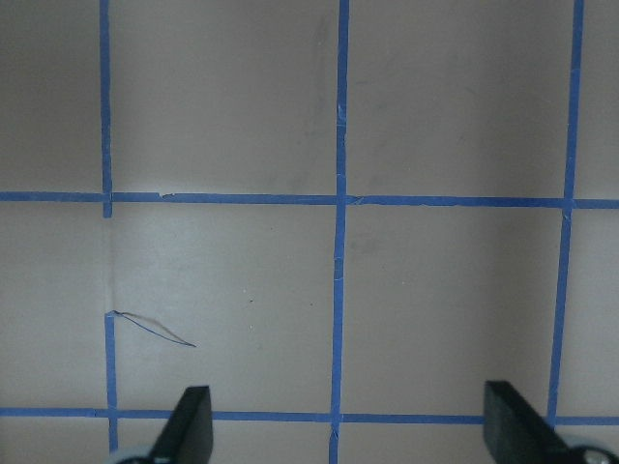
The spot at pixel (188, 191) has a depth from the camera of 0.47 m.
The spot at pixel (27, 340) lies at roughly 0.49 m from the camera.
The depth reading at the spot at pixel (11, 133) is 0.47 m.
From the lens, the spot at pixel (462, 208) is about 0.47 m away.
